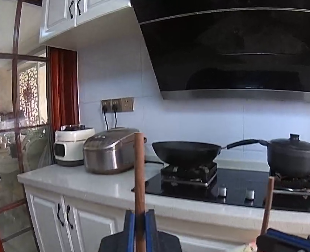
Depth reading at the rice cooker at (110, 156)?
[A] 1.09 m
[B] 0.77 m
A
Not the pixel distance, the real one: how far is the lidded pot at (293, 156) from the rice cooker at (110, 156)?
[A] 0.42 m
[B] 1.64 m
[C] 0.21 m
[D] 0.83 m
D
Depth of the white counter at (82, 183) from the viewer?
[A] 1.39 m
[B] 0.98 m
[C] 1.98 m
B
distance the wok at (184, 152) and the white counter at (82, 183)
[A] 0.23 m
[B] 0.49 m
B
